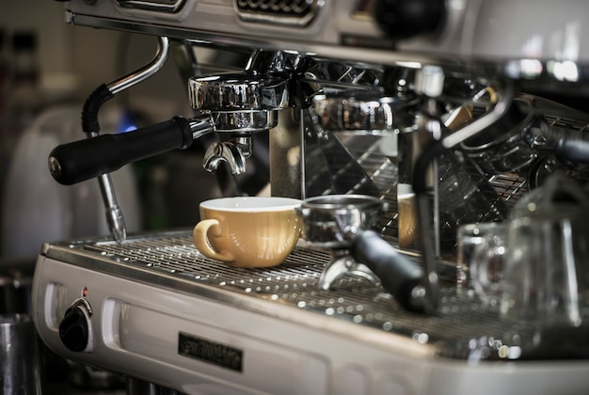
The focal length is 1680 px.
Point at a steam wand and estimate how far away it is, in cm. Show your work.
Position in the image: (422, 187)
Endpoints: (426, 309), (509, 82)
Span in the image = √((509 - 426)² + (309 - 82)²) = 242 px
Actual span ≈ 20.0 cm
Distance from the camera = focal length × actual span / span in the image = 1680 × 20.0 / 242 = 138.8 cm
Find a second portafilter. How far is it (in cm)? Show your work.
Position in the image: (213, 115)
Endpoints: (53, 175), (286, 88)
Span in the image = √((286 - 53)² + (175 - 88)²) = 249 px
Actual span ≈ 24.1 cm
Distance from the camera = focal length × actual span / span in the image = 1680 × 24.1 / 249 = 162.6 cm
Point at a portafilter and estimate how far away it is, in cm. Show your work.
Position in the image: (359, 245)
Endpoints: (307, 198), (422, 303)
Span in the image = √((422 - 307)² + (303 - 198)²) = 156 px
Actual span ≈ 14.0 cm
Distance from the camera = focal length × actual span / span in the image = 1680 × 14.0 / 156 = 150.8 cm
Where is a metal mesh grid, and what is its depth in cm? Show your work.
Position in the image: (309, 293)
Endpoints: (71, 244), (504, 331)
Span in the image = √((504 - 71)² + (331 - 244)²) = 442 px
Actual span ≈ 40.0 cm
Distance from the camera = focal length × actual span / span in the image = 1680 × 40.0 / 442 = 152.0 cm
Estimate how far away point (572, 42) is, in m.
1.311
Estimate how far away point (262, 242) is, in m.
1.611
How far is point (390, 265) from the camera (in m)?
1.458
